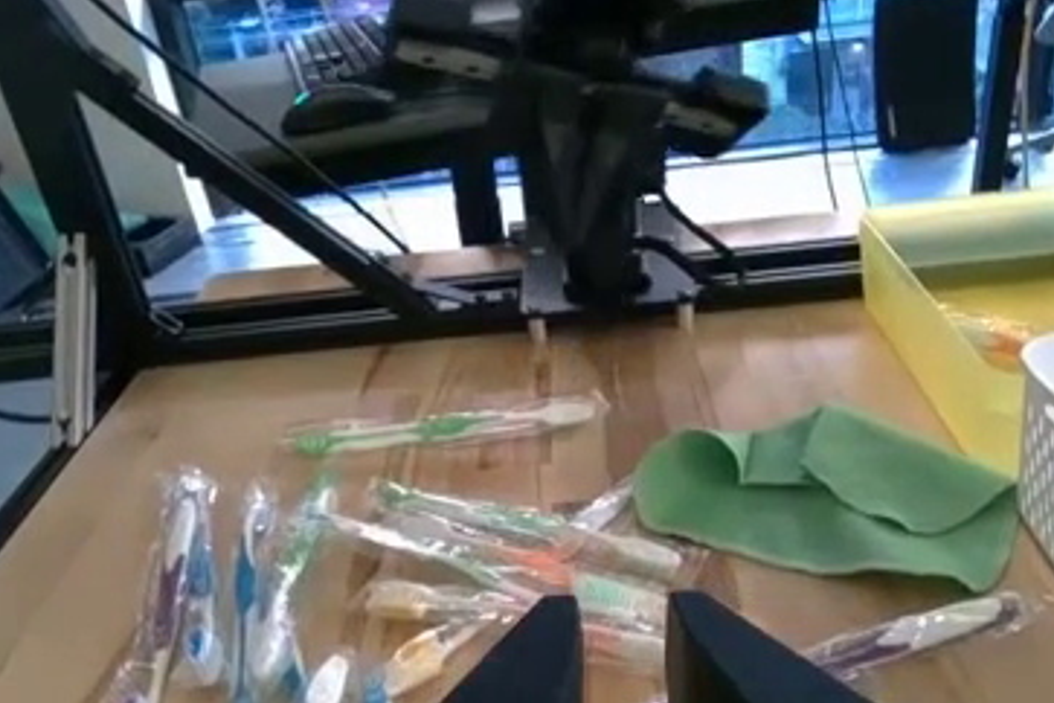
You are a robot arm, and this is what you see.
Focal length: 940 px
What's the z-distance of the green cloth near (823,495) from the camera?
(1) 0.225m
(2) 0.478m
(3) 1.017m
(2) 0.478m
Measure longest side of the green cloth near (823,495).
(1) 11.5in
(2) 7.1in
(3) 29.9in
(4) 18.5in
(2) 7.1in
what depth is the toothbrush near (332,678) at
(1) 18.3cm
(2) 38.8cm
(2) 38.8cm
